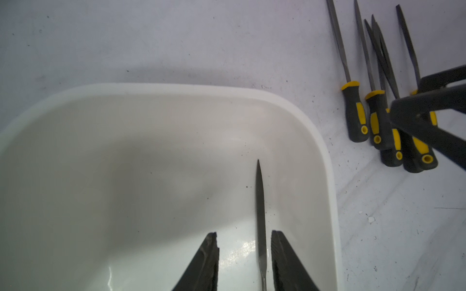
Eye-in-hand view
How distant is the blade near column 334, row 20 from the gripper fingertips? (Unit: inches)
9.2 inches.
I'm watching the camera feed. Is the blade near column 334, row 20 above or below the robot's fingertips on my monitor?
Above.
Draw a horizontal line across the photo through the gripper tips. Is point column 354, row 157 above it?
Yes.
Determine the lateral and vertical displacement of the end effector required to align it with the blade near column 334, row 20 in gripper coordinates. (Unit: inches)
Right by 4.2 inches, up by 4.9 inches.
